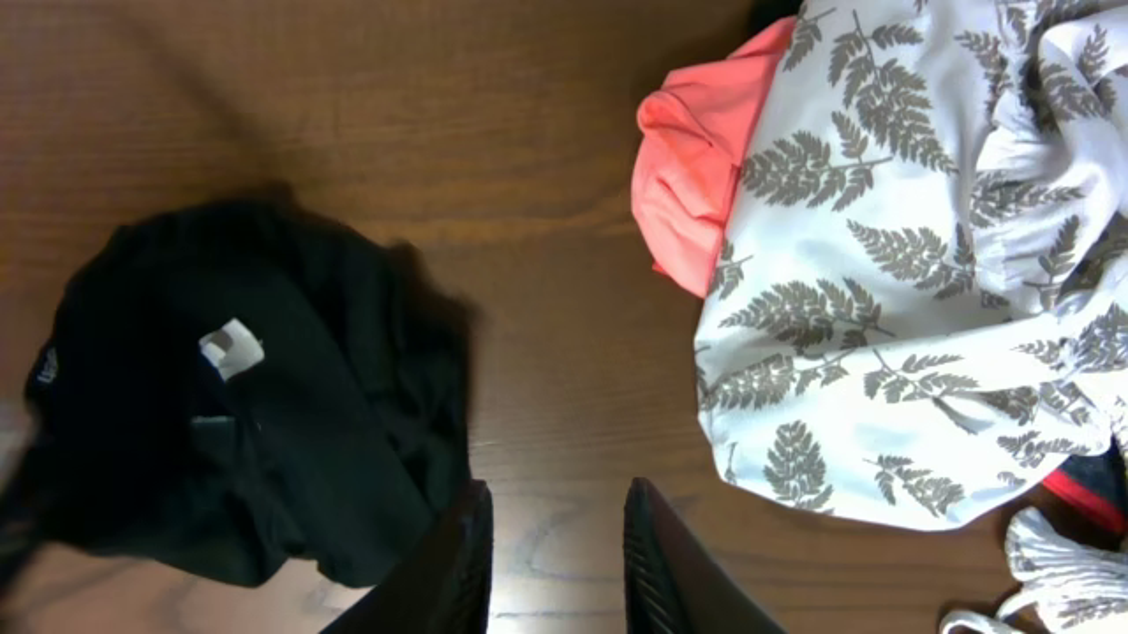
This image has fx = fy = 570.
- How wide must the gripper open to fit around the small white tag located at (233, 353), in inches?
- Roughly 1.1 inches
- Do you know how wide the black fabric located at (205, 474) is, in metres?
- Roughly 0.245 metres
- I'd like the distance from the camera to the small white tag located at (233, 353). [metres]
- Roughly 0.332 metres
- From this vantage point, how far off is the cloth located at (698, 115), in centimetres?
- Roughly 35.1 centimetres
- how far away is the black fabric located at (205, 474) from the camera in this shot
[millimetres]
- Roughly 324 millimetres
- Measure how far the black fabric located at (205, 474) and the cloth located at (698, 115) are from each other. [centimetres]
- Roughly 36.0 centimetres
